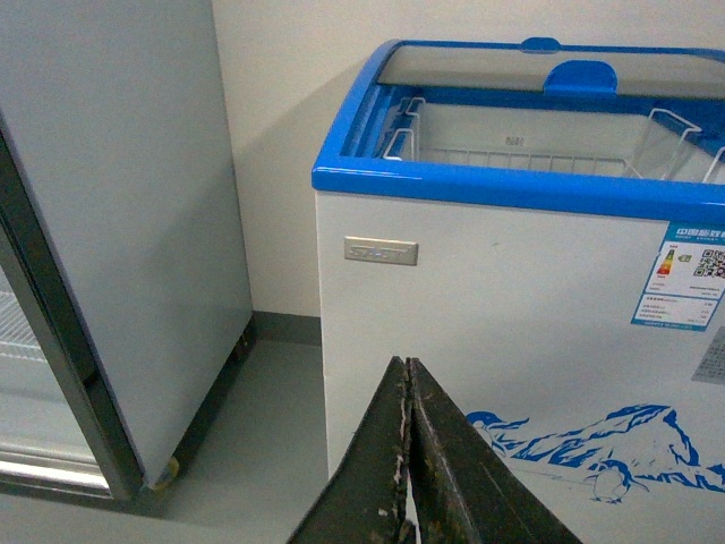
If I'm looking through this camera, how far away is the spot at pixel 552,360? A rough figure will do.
47cm
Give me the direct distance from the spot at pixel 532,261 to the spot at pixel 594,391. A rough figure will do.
18cm
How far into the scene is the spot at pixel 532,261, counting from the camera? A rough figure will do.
42cm
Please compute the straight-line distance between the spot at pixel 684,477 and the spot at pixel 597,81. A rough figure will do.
47cm
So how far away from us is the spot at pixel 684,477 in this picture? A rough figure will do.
52cm
